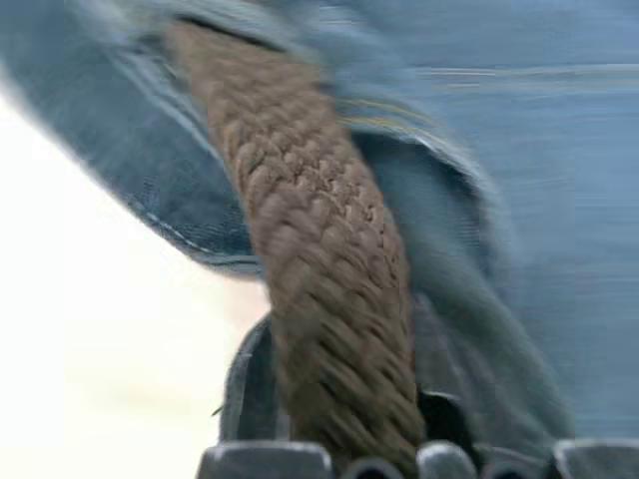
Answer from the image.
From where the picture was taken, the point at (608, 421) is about 129 mm away.
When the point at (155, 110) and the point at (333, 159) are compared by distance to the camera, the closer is the point at (333, 159).
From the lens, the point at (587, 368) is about 134 mm away.
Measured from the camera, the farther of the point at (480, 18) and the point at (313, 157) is the point at (480, 18).
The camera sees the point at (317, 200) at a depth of 78 mm.
